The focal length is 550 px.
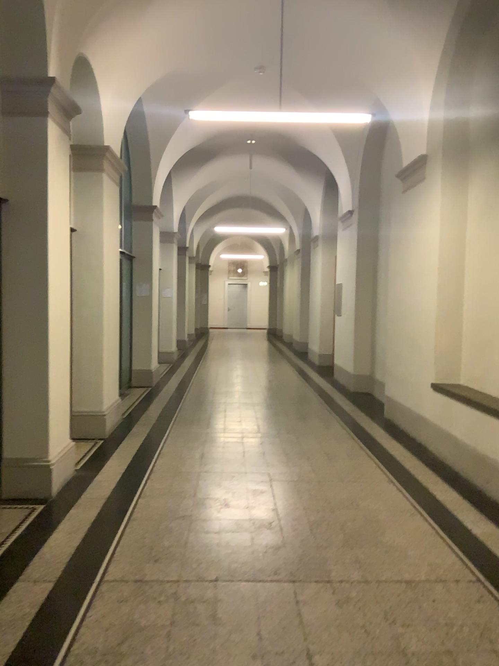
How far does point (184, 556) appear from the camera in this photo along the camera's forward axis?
313 cm

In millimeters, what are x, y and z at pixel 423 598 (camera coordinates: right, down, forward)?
(873, 1357, 2750)

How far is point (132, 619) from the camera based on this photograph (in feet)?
8.29

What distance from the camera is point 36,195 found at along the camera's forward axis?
4.05 m

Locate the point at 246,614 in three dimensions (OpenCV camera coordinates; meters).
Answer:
(-0.01, 1.35, 2.59)

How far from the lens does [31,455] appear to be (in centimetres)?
415

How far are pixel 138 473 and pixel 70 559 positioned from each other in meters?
1.46

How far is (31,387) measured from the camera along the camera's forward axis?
4.12 m

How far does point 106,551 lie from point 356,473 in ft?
7.38

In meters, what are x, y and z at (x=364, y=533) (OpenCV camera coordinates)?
(0.73, 1.31, 3.49)

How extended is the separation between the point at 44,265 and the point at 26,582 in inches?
86.9

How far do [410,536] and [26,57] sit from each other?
419cm

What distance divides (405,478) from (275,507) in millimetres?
1263

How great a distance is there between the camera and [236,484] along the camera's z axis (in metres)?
4.32

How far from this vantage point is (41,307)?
4098 mm

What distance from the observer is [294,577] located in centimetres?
293

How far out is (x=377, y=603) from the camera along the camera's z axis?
270 centimetres
